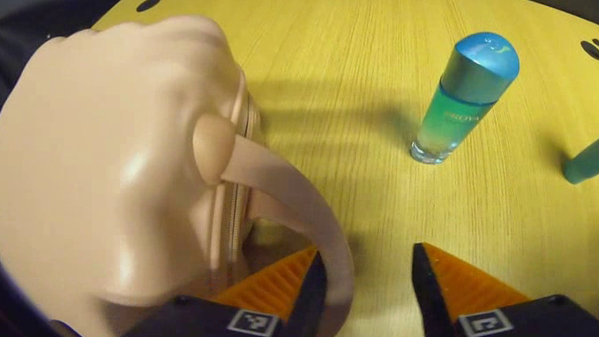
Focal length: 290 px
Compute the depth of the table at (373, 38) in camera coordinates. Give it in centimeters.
Its depth is about 29.5 cm.

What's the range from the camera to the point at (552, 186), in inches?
Its depth is about 7.7 in.

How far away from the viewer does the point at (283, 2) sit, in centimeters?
Approximately 34.3 cm.

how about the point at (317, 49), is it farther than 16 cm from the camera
yes

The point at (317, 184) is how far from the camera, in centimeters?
The point at (317, 184) sits about 24.2 cm away.

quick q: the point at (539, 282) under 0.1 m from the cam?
no

